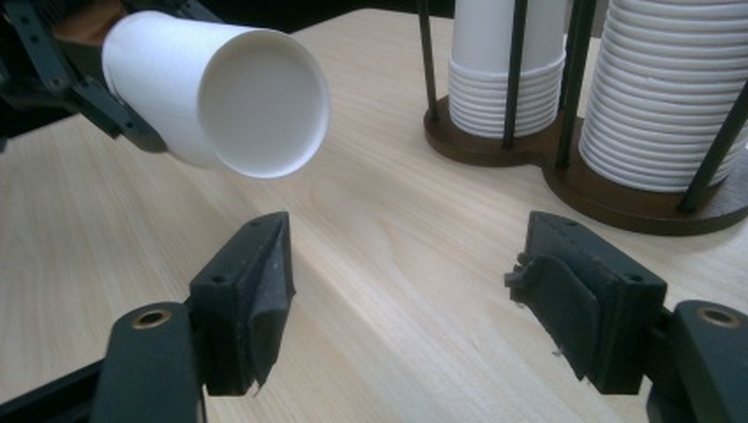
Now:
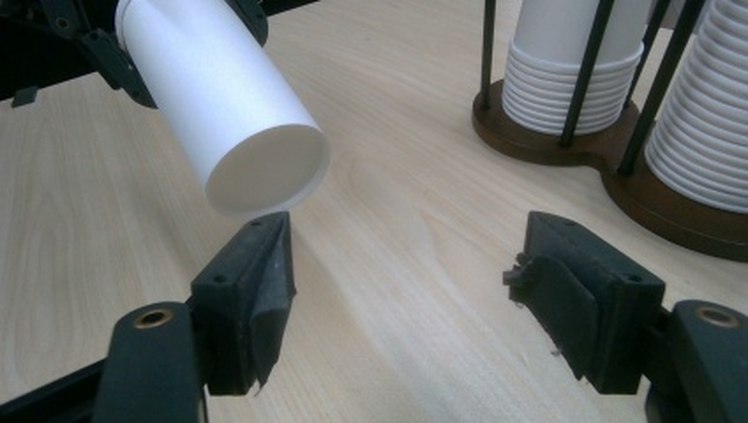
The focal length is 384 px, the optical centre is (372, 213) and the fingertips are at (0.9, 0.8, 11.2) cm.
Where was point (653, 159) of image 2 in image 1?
[585, 152]
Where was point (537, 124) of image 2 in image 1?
[481, 130]
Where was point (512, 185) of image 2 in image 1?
[463, 188]
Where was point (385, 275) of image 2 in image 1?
[344, 280]
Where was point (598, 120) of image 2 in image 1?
[535, 122]
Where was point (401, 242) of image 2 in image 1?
[359, 248]
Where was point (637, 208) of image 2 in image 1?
[575, 197]
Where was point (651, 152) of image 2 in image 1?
[583, 146]
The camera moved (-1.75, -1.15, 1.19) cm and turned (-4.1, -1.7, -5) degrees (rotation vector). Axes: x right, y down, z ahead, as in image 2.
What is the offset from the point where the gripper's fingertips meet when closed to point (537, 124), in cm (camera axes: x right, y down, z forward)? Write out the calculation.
Match in image 1: (481, 130)
Lens distortion: small
Without the rotation = (481, 130) rotated by (4.1, 1.7, 5) degrees = (504, 111)
Disparity in x = 504 - 537 = -33 px
Pixels from centre = 504 - 372 = 132 px
Depth = (focal length · move right - pixels from centre · move ahead) / disparity = (384 · (-1.75) - 132 · 1.19) / (-33) = (-672 - 157.08) / (-33) = -829.08 / (-33) = 25.1 cm
Right of the camera = (x - centre x) · depth / focal length = (537 - 372) · 25.1 / 384 = 10.8 cm
Down from the camera = (y - centre y) · depth / focal length = (124 - 213) · 25.1 / 384 = -5.8 cm
From the fingertips = (right, down, depth) - fingertips = (10.8, -5.8, 25.1) - (0.9, 0.8, 11.2) = (9.9, -6.6, 13.9) cm
Would closing now pinch that exact spot? no
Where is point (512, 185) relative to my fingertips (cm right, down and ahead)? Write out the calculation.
Match in image 1: (463, 188)
Lens distortion: small
Without the rotation = (463, 188) rotated by (4.1, 1.7, 5) degrees = (479, 169)
Disparity in x = 479 - 512 = -33 px
Pixels from centre = 479 - 372 = 107 px
Depth = (focal length · move right - pixels from centre · move ahead) / disparity = (384 · (-1.75) - 107 · 1.19) / (-33) = (-672 - 127.33) / (-33) = -799.33 / (-33) = 24.2 cm
Right of the camera = (x - centre x) · depth / focal length = (512 - 372) · 24.2 / 384 = 8.8 cm
Down from the camera = (y - centre y) · depth / focal length = (185 - 213) · 24.2 / 384 = -1.8 cm
From the fingertips = (right, down, depth) - fingertips = (8.8, -1.8, 24.2) - (0.9, 0.8, 11.2) = (7.9, -2.6, 13.0) cm
Would closing now pinch that exact spot? no
